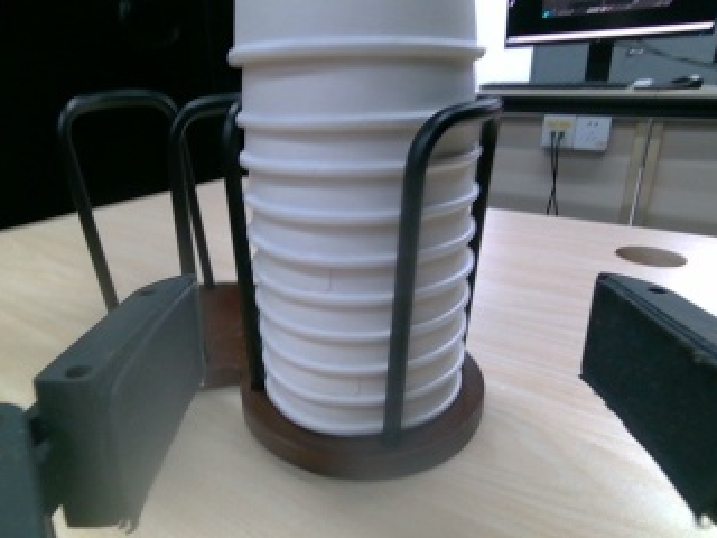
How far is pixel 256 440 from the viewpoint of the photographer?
0.641 feet

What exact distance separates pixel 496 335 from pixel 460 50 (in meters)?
0.171

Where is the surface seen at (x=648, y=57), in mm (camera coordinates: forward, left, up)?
(1595, -949, 693)

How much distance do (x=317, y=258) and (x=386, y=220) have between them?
2.5cm

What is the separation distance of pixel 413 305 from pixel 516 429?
0.079 meters

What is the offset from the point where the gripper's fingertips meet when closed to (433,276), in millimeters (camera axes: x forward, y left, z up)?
(53, -18, 4)

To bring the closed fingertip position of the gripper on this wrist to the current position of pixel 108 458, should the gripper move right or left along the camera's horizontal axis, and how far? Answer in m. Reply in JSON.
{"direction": "left", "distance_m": 0.042}

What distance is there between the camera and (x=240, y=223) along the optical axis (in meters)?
0.187

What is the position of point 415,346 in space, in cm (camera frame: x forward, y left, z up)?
(17.2, -2.0, -2.7)

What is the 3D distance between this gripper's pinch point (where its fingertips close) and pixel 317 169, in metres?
0.051

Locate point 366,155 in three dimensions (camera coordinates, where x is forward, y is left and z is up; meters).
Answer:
(0.142, -0.002, 0.033)

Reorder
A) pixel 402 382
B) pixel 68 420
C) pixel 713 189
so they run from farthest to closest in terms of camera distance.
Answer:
1. pixel 713 189
2. pixel 402 382
3. pixel 68 420

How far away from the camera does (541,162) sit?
144.3 centimetres

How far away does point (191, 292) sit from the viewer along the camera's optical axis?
9.6 centimetres

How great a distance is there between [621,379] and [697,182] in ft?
4.879

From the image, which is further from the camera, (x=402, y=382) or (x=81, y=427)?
(x=402, y=382)

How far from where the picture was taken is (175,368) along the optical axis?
0.291 ft

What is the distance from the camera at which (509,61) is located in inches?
73.24

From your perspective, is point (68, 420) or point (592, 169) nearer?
point (68, 420)

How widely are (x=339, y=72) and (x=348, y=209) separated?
0.039 meters

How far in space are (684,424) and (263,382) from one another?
0.168 metres

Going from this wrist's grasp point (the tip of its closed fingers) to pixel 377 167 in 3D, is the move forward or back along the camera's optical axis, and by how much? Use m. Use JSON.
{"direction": "forward", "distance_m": 0.030}

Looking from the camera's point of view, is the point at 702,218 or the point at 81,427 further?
the point at 702,218

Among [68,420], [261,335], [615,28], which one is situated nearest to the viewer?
[68,420]

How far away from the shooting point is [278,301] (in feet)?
0.573

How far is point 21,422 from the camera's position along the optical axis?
61mm

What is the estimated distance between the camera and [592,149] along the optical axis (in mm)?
1361
